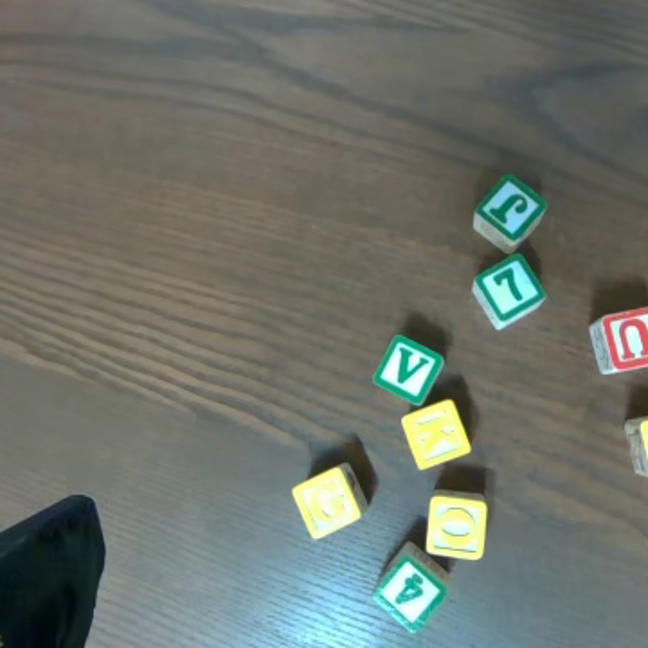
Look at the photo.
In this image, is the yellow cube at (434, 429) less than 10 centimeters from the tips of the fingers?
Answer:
No
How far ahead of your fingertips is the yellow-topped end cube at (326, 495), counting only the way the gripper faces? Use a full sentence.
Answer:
In the pointing direction, the distance still to close between the jaws and the yellow-topped end cube at (326, 495) is 17.4 centimeters.
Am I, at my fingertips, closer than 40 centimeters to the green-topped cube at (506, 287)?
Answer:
Yes
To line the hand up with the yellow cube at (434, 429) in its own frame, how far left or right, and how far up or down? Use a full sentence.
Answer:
In the end effector's frame, pointing the fingers straight at the yellow cube at (434, 429) calls for a shift of 3.4 centimeters to the right and 11.7 centimeters down.
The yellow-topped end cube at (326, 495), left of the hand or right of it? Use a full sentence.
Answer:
To center on the yellow-topped end cube at (326, 495), the arm must translate left.
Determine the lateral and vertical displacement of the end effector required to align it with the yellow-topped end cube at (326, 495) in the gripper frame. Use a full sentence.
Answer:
The in-plane displacement from the gripper axis to the yellow-topped end cube at (326, 495) amounts to 2.5 centimeters to the left and 15.1 centimeters down.
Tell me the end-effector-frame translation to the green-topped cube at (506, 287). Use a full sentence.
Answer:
The TCP reaches the green-topped cube at (506, 287) after a tool-frame translation of 7.4 centimeters to the right, 5.1 centimeters down and 22.9 centimeters forward.
